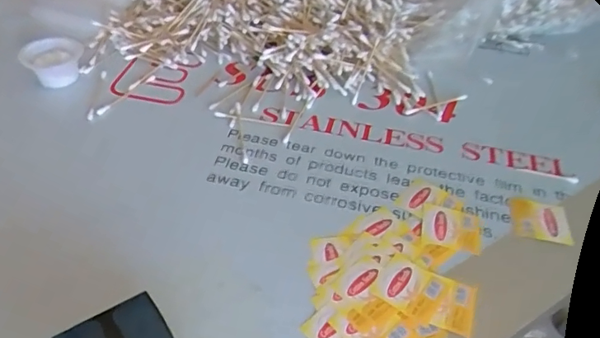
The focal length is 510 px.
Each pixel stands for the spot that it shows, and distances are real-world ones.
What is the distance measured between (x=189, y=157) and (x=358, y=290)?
17.8 cm

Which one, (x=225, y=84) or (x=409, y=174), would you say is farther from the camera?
(x=225, y=84)

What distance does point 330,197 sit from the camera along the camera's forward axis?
398 millimetres

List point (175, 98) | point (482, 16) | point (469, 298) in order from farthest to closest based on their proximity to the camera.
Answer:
point (482, 16), point (175, 98), point (469, 298)

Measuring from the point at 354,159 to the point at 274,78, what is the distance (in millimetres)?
128

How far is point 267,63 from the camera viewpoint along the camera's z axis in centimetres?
49.9

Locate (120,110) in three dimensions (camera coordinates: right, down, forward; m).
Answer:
(-0.162, -0.052, 0.458)

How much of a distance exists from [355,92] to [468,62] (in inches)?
4.93

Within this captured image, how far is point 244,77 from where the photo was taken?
1.660ft

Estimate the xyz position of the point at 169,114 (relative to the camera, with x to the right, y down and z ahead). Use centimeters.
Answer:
(-11.8, -4.9, 45.8)

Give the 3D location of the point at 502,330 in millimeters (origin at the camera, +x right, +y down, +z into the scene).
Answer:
(128, 102, 321)

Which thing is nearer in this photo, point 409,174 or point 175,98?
point 409,174

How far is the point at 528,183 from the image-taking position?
426mm

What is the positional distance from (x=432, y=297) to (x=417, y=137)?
0.545ft

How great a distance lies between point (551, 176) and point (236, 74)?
0.306 m

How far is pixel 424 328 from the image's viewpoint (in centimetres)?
32.0

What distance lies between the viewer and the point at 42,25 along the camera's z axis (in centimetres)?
53.6

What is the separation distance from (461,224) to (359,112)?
14.8 centimetres

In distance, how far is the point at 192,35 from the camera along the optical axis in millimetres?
535

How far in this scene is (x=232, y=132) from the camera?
0.442 meters

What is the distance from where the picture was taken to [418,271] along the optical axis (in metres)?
0.350

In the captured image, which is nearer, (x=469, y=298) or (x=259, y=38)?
(x=469, y=298)

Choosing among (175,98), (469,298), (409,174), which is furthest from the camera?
(175,98)
